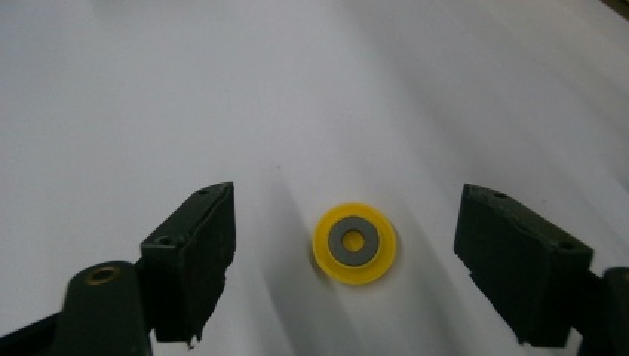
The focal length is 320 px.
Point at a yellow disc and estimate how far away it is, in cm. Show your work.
Pixel: (352, 275)
Edges: (313, 244), (395, 244)
Size in pixels = 395 − 313 = 82 px
Actual size ≈ 3.0 cm
Distance from the camera = focal length × actual size / size in pixels = 320 × 3.0 / 82 = 11.7 cm
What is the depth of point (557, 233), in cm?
6.7
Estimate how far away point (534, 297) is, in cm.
6.6
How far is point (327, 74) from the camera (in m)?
0.155
